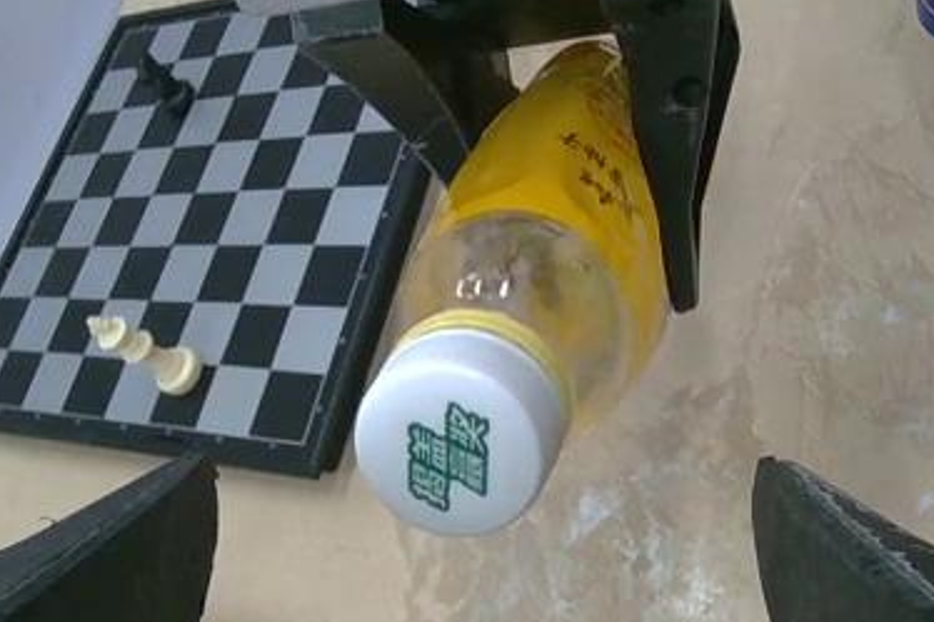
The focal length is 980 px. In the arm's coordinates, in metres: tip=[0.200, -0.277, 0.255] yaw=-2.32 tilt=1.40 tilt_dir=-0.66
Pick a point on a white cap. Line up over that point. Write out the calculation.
White cap: pixel (460, 430)
Where the gripper would land: (481, 488)
Error right in the picture ~ 0.001 m
Error up in the picture ~ 0.006 m
Picture right, in the arm's axes = (cos(yaw), sin(yaw)) = (cos(-2.32), sin(-2.32)) = (-0.681, -0.732)
Picture up, in the arm's axes = (-sin(yaw), cos(yaw)) = (0.732, -0.681)
Move = error right * picture right + error up * picture up = 0.001 * (-0.681, -0.732) + 0.006 * (0.732, -0.681) = (0.004, -0.005) m
New position = tip + move = (0.200, -0.277) + (0.004, -0.005) = (0.204, -0.282) m
Distance to move = sqrt(0.004**2 + (-0.005)**2) = 0.006 m
Lined up already (within 0.02 m)? 0.006 < 0.02, so yes
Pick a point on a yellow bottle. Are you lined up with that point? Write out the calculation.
Yellow bottle: pixel (533, 283)
Where the gripper would land: (481, 488)
Error right in the picture ~ 0.007 m
Error up in the picture ~ 0.038 m
Picture right, in the arm's axes = (cos(yaw), sin(yaw)) = (cos(-2.32), sin(-2.32)) = (-0.681, -0.732)
Picture up, in the arm's axes = (-sin(yaw), cos(yaw)) = (0.732, -0.681)
Move = error right * picture right + error up * picture up = 0.007 * (-0.681, -0.732) + 0.038 * (0.732, -0.681) = (0.023, -0.031) m
New position = tip + move = (0.200, -0.277) + (0.023, -0.031) = (0.223, -0.308) m
Distance to move = sqrt(0.023**2 + (-0.031)**2) = 0.039 m
Lined up (within 0.02 m)? 0.039 >= 0.02, so no
